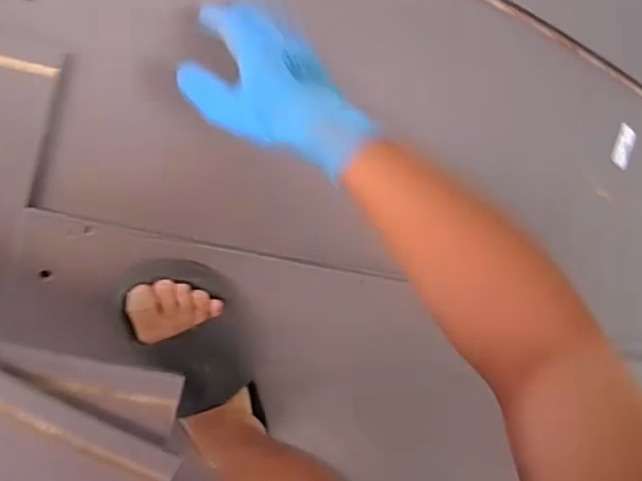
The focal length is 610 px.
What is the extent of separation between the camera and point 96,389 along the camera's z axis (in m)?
0.401

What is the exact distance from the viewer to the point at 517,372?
0.352 m

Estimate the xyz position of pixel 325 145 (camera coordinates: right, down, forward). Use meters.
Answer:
(0.004, -0.067, 0.431)

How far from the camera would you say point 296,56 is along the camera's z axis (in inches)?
17.82

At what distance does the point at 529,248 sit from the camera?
0.387 meters

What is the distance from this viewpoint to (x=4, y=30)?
17.95 inches

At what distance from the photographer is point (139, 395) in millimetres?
414

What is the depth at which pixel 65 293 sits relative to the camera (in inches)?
21.42

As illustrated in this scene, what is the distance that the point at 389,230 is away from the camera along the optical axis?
16.50 inches

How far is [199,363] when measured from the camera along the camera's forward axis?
55.9 cm
